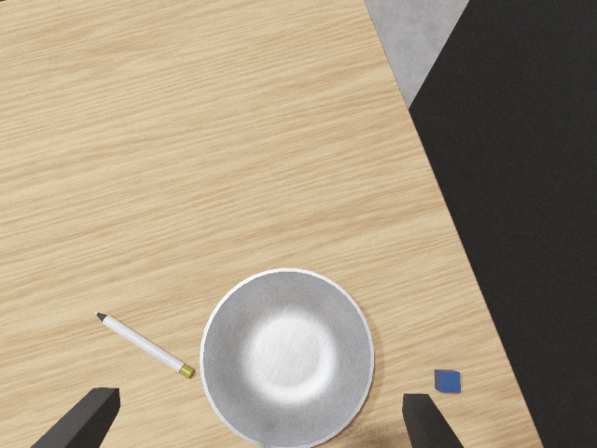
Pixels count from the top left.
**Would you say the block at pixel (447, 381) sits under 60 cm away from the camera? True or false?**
True.

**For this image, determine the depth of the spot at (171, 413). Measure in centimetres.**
39 cm.

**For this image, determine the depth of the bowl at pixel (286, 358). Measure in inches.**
16 in.

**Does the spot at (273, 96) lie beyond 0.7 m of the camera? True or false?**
False.

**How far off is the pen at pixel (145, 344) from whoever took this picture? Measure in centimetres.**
39 cm.

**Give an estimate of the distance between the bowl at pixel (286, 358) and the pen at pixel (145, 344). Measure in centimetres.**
14 cm.

